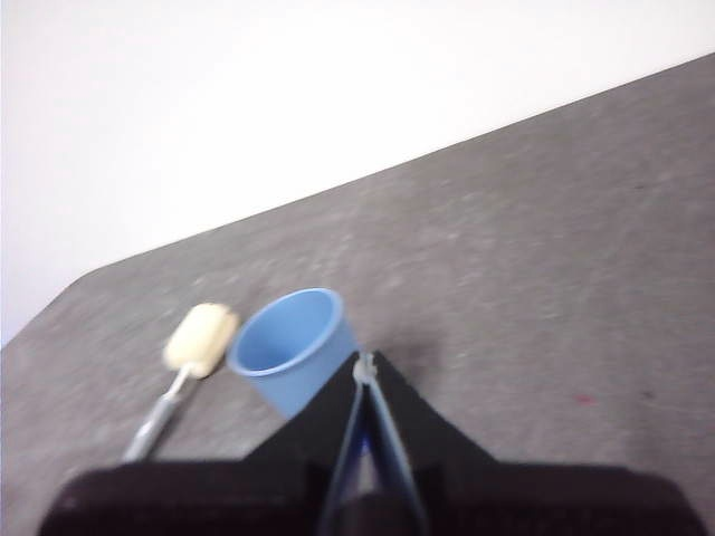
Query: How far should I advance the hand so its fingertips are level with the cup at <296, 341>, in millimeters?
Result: about 218 mm
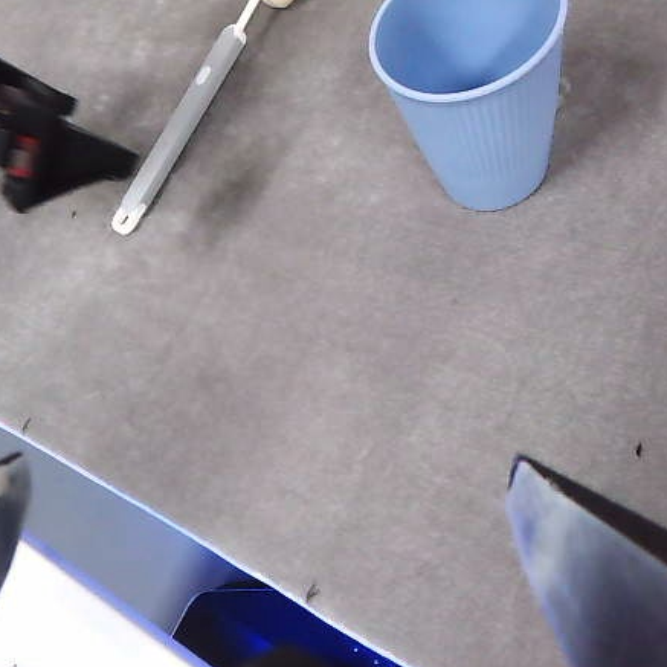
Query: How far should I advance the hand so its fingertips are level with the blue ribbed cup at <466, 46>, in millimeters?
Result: about 258 mm
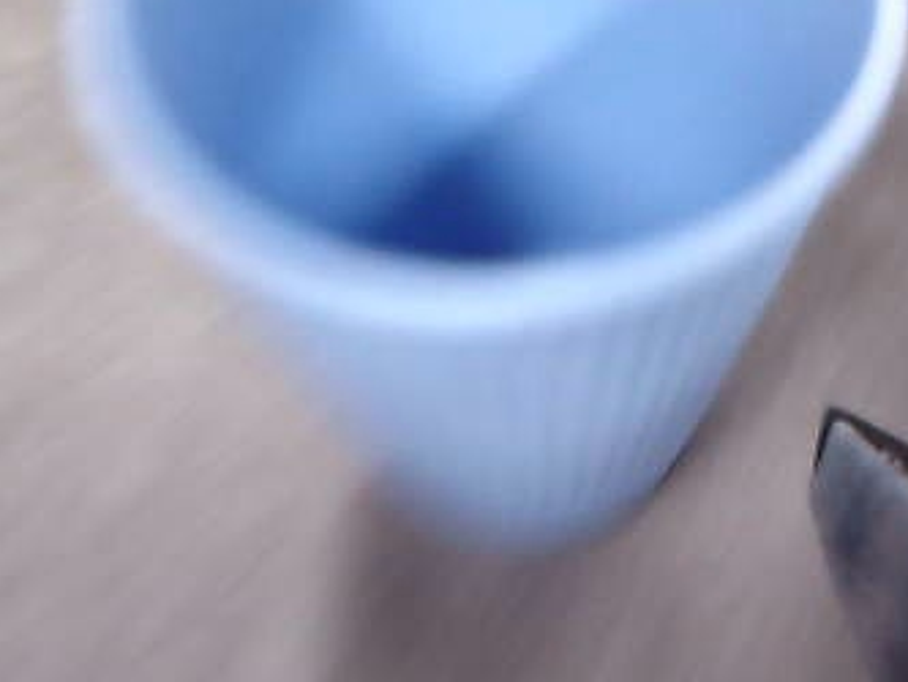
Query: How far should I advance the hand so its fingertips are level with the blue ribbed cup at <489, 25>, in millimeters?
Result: about 56 mm
